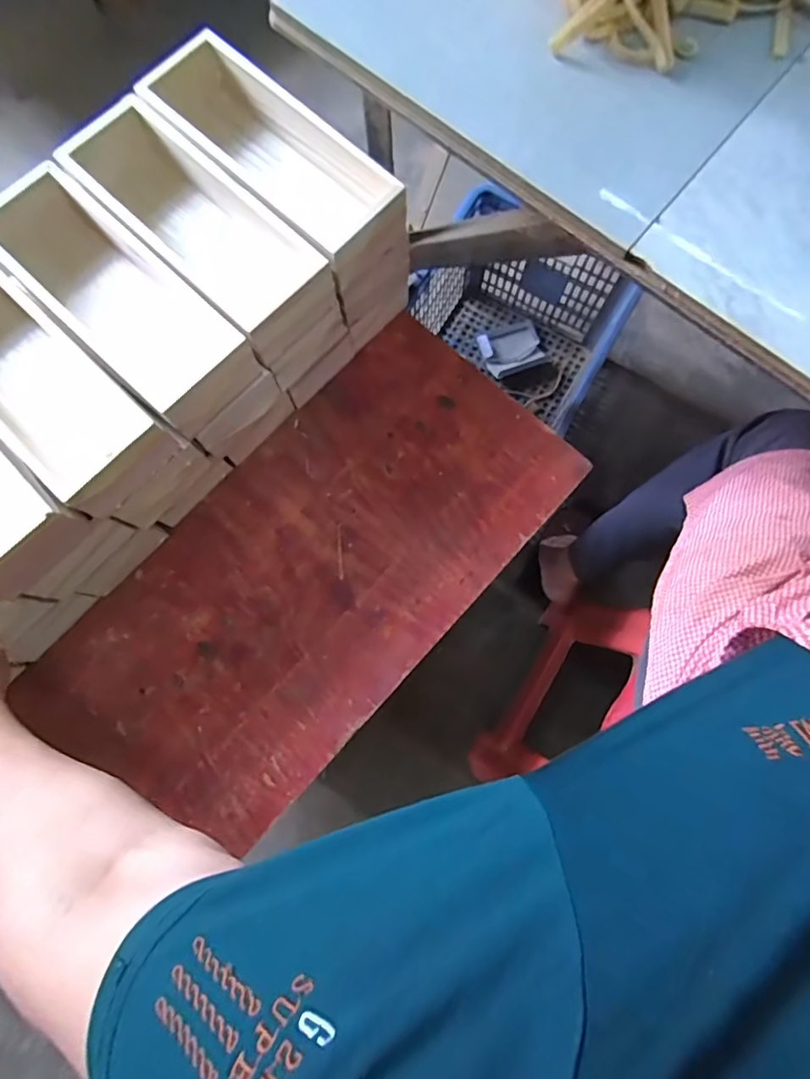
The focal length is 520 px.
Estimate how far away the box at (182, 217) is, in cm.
52.9
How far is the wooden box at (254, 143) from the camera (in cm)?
54.3
